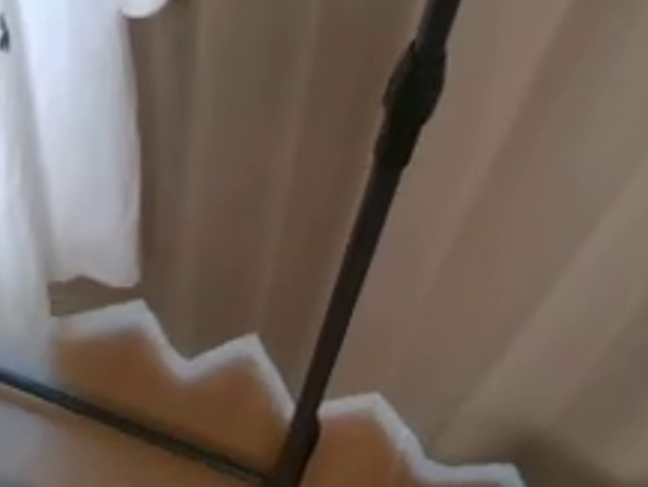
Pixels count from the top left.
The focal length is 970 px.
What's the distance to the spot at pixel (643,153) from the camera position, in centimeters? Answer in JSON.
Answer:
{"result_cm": 85.2}
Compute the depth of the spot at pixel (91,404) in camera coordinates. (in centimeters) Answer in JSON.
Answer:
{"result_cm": 129.7}
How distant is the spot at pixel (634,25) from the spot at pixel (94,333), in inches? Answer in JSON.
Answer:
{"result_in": 35.3}
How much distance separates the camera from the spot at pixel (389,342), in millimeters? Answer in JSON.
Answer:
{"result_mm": 1253}
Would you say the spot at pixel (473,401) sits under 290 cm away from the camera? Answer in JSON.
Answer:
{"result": true}
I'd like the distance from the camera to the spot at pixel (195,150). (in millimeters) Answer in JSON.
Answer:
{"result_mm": 1006}
